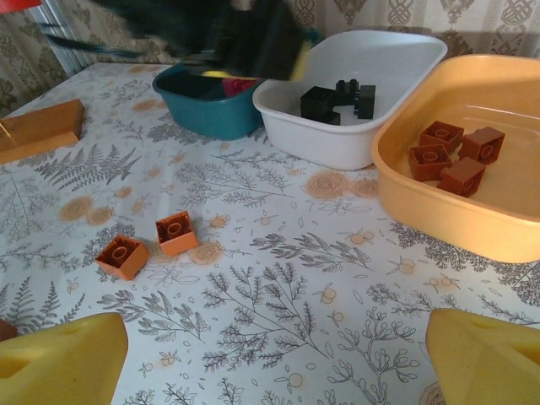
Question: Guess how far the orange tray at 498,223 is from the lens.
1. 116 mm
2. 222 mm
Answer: 2

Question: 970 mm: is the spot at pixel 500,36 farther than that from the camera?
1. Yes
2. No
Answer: 2

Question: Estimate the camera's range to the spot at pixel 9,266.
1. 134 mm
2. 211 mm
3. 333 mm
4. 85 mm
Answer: 3

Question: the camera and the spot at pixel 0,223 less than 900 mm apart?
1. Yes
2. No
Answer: 1

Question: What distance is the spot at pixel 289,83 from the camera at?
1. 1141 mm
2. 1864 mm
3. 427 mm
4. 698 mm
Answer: 3

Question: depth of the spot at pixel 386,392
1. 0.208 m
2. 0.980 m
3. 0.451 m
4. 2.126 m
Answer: 1

